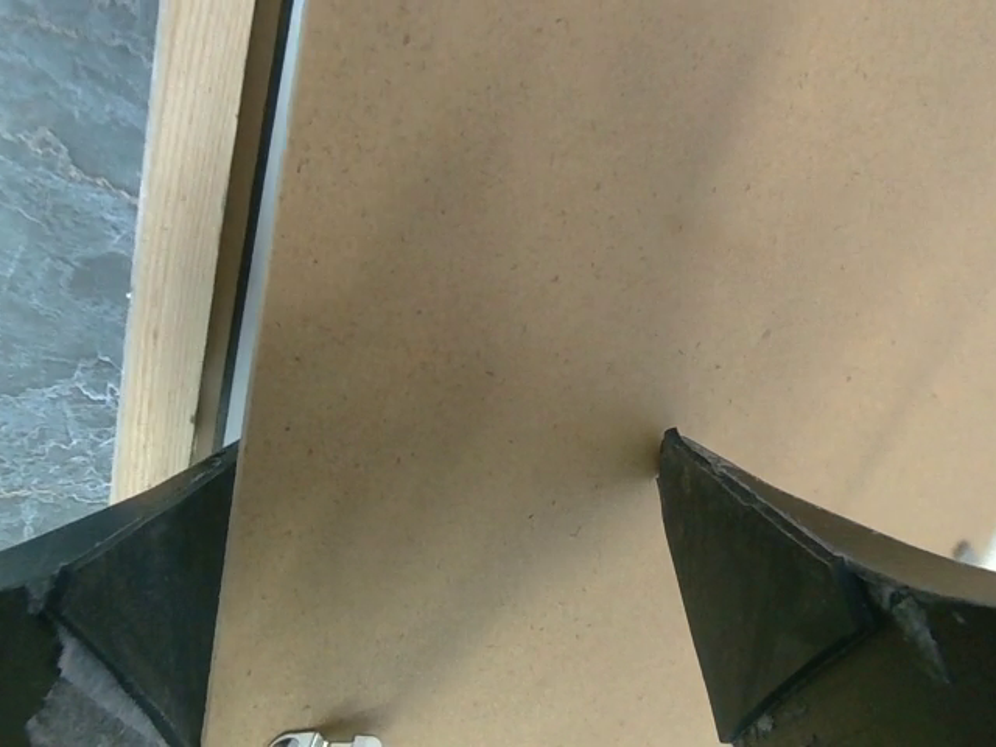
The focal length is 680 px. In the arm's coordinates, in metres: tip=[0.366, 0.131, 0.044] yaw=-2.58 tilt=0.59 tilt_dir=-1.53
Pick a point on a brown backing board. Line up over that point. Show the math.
Brown backing board: pixel (741, 221)
Where the gripper would land: (462, 451)
Gap right in the picture ≈ 0.063 m
Gap up in the picture ≈ 0.048 m
Picture right, in the arm's axes = (cos(yaw), sin(yaw)) = (cos(-2.58), sin(-2.58)) = (-0.846, -0.533)
Picture up, in the arm's axes = (-sin(yaw), cos(yaw)) = (0.533, -0.846)
Move = gap right × picture right + gap up × picture up = 0.063 × (-0.846, -0.533) + 0.048 × (0.533, -0.846) = (-0.028, -0.074) m
Goal = tip + move = (0.366, 0.131) + (-0.028, -0.074) = (0.338, 0.057) m
Length of the move = √((-0.028)² + (-0.074)²) = 0.079 m
Lined up already (within 0.02 m)? 0.079 ≥ 0.02, so no
